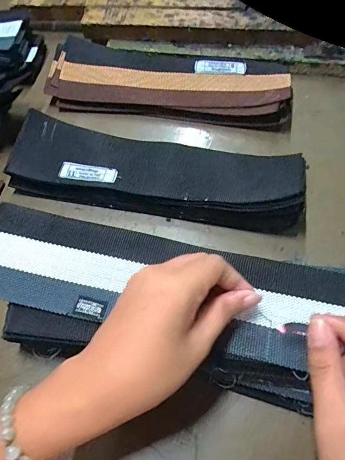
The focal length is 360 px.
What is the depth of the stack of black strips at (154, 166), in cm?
37.5
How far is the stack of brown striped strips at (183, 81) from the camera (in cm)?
44.6
